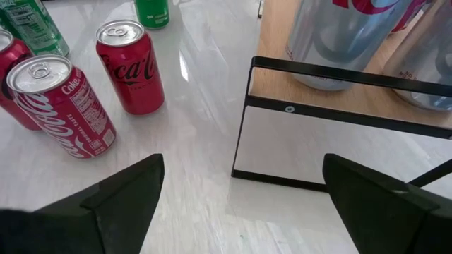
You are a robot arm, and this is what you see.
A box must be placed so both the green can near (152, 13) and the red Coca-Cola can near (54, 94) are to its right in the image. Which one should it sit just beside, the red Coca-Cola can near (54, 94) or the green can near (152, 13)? The red Coca-Cola can
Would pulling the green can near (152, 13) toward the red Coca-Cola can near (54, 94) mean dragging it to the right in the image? No
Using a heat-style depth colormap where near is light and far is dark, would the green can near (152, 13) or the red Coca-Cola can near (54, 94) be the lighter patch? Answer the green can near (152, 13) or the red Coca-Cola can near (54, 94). The red Coca-Cola can
